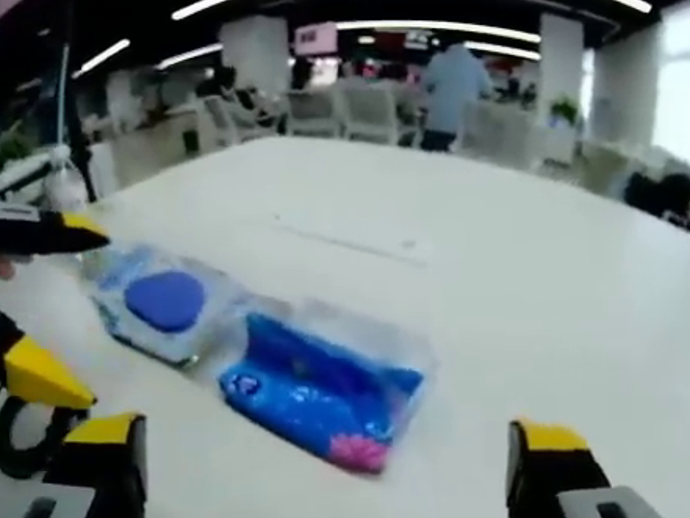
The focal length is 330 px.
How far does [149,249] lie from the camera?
1.207ft

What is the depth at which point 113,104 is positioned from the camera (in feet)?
12.845

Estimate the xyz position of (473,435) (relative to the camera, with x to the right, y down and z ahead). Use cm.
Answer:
(9.1, 12.0, 19.3)

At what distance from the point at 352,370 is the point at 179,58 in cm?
599.1

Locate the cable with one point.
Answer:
(25, 435)

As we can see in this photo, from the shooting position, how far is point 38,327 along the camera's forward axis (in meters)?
0.259

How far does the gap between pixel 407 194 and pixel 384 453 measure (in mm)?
484

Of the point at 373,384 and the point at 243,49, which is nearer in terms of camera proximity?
the point at 373,384

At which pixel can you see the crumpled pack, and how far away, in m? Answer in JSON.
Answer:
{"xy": [323, 388], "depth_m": 0.214}

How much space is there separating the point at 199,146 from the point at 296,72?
2.472m

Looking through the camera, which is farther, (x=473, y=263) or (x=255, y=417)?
(x=473, y=263)

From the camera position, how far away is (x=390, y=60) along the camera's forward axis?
9.250 ft

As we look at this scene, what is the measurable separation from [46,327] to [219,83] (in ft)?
8.828

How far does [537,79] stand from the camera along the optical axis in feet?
13.647

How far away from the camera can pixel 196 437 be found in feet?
0.612

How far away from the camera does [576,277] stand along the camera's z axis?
14.25 inches

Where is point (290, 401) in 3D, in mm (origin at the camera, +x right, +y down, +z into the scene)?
(-36, 96, 206)

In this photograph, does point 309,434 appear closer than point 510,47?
Yes

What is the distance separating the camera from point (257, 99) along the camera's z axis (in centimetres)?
243.5
